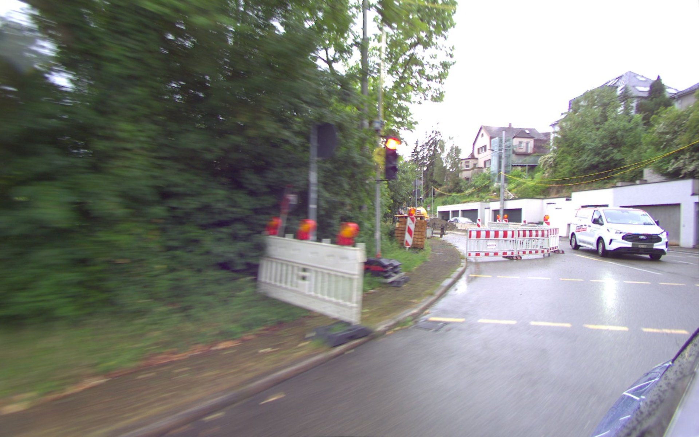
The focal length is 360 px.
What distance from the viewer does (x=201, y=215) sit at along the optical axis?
5.01m

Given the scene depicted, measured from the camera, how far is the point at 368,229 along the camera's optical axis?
1008cm

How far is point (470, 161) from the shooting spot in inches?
2738

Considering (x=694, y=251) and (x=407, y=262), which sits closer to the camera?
(x=407, y=262)

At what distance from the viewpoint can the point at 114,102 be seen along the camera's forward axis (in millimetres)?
4442

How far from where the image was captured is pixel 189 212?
188 inches

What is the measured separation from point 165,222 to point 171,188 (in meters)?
0.47

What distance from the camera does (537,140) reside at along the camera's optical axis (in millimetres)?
64663

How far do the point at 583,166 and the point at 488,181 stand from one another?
17.7 metres

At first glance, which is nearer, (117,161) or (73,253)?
(73,253)

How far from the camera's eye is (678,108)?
24440mm

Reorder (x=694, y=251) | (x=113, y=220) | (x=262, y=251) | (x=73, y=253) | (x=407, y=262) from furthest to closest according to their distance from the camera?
(x=694, y=251), (x=407, y=262), (x=262, y=251), (x=113, y=220), (x=73, y=253)

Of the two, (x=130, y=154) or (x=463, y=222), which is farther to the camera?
(x=463, y=222)

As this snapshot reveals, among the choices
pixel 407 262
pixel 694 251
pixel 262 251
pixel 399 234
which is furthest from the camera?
pixel 694 251

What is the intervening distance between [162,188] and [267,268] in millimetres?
2084

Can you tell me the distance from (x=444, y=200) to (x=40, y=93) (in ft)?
194

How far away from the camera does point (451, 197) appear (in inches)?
2487

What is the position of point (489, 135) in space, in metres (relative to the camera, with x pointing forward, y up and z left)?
(65.66, 13.83, -26.22)

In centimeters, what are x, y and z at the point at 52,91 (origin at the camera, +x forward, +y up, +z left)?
(405, 132, 327)

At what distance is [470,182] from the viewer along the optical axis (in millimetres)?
62036

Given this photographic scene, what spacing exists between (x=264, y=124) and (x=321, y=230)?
14.3ft

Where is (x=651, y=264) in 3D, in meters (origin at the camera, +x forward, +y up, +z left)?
(11.83, -1.56, -10.03)

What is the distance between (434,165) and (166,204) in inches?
2959
